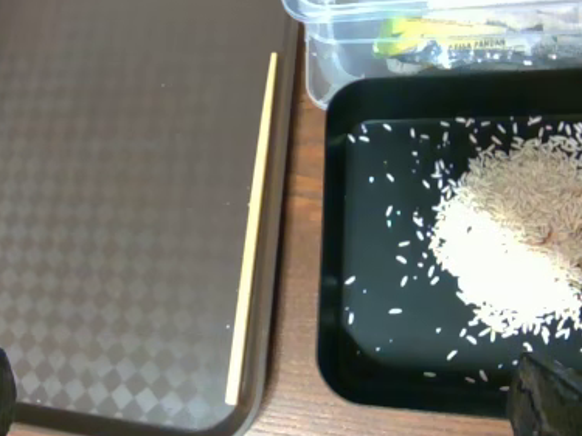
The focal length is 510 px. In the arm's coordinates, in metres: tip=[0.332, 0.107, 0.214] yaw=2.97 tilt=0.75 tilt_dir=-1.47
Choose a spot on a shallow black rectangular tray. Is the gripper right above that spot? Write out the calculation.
Shallow black rectangular tray: pixel (381, 348)
Spot straight below the gripper: (346, 374)
Gap right in the picture ≈ 0.021 m
Gap up in the picture ≈ 0.015 m
Picture right, in the arm's axes = (cos(yaw), sin(yaw)) = (cos(2.97), sin(2.97)) = (-0.985, 0.171)
Picture up, in the arm's axes = (-sin(yaw), cos(yaw)) = (-0.171, -0.985)
Move = gap right × picture right + gap up × picture up = 0.021 × (-0.985, 0.171) + 0.015 × (-0.171, -0.985) = (-0.023, -0.011) m
New position = tip + move = (0.332, 0.107) + (-0.023, -0.011) = (0.309, 0.096) m
Distance to move = √((-0.023)² + (-0.011)²) = 0.025 m
Lined up (within 0.02 m)? 0.025 ≥ 0.02, so no
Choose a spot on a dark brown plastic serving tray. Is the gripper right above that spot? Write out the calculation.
Dark brown plastic serving tray: pixel (75, 242)
Spot straight below the gripper: (346, 374)
Gap right in the picture ≈ -0.191 m
Gap up in the picture ≈ 0.089 m
Picture right, in the arm's axes = (cos(yaw), sin(yaw)) = (cos(2.97), sin(2.97)) = (-0.985, 0.171)
Picture up, in the arm's axes = (-sin(yaw), cos(yaw)) = (-0.171, -0.985)
Move = gap right × picture right + gap up × picture up = -0.191 × (-0.985, 0.171) + 0.089 × (-0.171, -0.985) = (0.173, -0.120) m
New position = tip + move = (0.332, 0.107) + (0.173, -0.120) = (0.505, -0.013) m
Distance to move = √(0.173² + (-0.120)²) = 0.211 m
Lined up (within 0.02 m)? 0.211 ≥ 0.02, so no
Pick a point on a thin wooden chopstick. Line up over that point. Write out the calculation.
Thin wooden chopstick: pixel (244, 301)
Spot straight below the gripper: (346, 374)
Gap right in the picture ≈ -0.062 m
Gap up in the picture ≈ 0.044 m
Picture right, in the arm's axes = (cos(yaw), sin(yaw)) = (cos(2.97), sin(2.97)) = (-0.985, 0.171)
Picture up, in the arm's axes = (-sin(yaw), cos(yaw)) = (-0.171, -0.985)
Move = gap right × picture right + gap up × picture up = -0.062 × (-0.985, 0.171) + 0.044 × (-0.171, -0.985) = (0.054, -0.054) m
New position = tip + move = (0.332, 0.107) + (0.054, -0.054) = (0.386, 0.053) m
Distance to move = √(0.054² + (-0.054)²) = 0.076 m
Lined up already (within 0.02 m)? 0.076 ≥ 0.02, so no
